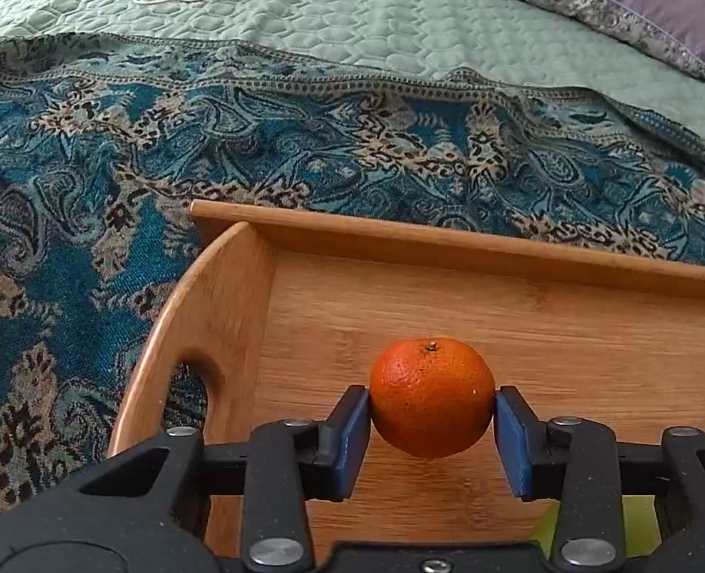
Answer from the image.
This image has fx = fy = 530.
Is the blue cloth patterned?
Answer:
Yes, the blue cloth is patterned.
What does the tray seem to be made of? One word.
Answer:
Wood
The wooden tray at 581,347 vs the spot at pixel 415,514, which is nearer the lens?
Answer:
spot at pixel 415,514
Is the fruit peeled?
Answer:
No, the fruit still has its peel on.
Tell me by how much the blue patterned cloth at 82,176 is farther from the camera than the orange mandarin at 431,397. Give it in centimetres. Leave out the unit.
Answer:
13.7
